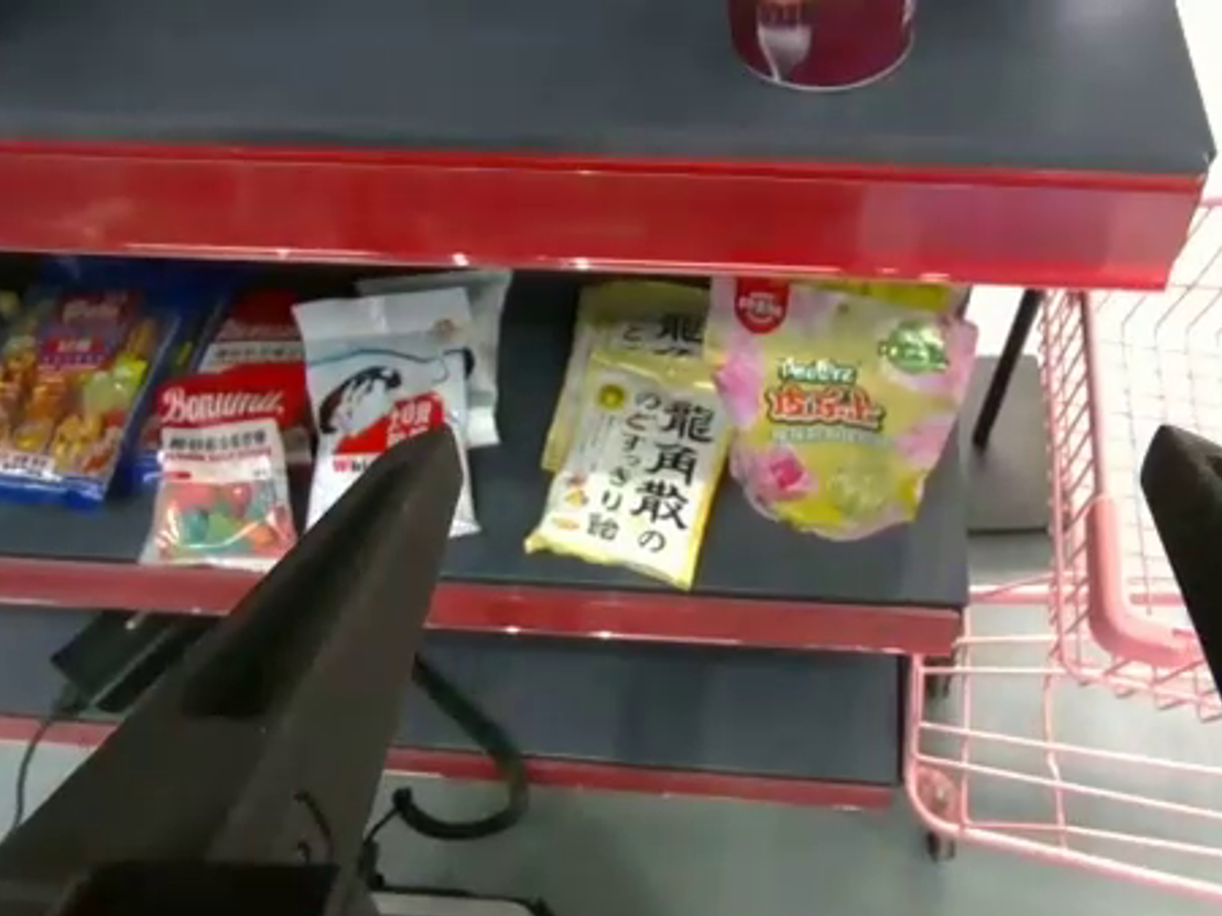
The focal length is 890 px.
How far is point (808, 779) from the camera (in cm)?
99.4
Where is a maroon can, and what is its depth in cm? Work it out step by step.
Location: (819, 44)
Edges: (735, 44), (909, 44)
Size in pixels = 909 − 735 = 174 px
True size ≈ 5.9 cm
Distance from the camera = focal length × true size ÷ size in pixels = 890 × 5.9 ÷ 174 = 30.2 cm
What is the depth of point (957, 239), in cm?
30.5
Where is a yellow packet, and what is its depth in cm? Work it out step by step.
Location: (651, 437)
Edges: (566, 454), (710, 492)
Size in pixels = √((710 − 566)² + (492 − 454)²) = 149 px
True size ≈ 11.7 cm
Distance from the camera = focal length × true size ÷ size in pixels = 890 × 11.7 ÷ 149 = 69.9 cm
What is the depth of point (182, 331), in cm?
76.6
